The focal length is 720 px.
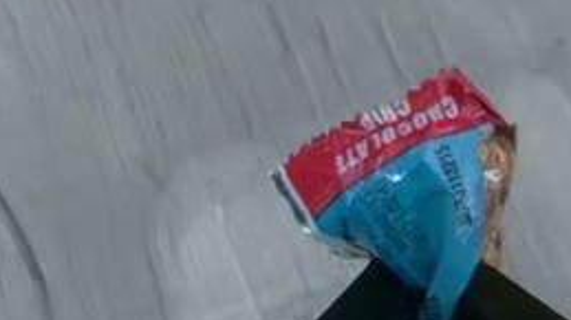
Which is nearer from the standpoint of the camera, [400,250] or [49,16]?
[400,250]

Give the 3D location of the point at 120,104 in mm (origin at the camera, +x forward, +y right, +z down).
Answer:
(240, -53, -18)

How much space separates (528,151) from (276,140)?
0.084m

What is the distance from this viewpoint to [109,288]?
8.68 inches

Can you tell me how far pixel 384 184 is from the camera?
0.292 ft

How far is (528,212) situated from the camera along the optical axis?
0.226m

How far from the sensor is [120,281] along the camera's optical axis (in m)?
0.221

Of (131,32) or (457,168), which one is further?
(131,32)

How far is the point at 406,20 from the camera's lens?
250 millimetres

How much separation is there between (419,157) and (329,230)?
0.61 inches

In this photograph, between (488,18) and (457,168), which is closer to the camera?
(457,168)

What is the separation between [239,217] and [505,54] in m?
0.109

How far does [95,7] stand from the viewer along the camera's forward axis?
0.253 meters

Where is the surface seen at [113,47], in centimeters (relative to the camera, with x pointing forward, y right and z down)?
(24.8, -5.7, -3.8)

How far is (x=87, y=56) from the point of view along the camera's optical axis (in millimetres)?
247

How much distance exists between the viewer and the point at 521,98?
240 mm

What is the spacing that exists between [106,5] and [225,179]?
76 millimetres

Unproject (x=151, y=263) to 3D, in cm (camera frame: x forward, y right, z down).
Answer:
(22.3, -4.1, 3.2)

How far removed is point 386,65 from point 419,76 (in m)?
0.012

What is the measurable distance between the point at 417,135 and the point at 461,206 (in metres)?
0.011

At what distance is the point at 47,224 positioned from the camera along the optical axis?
0.746 ft
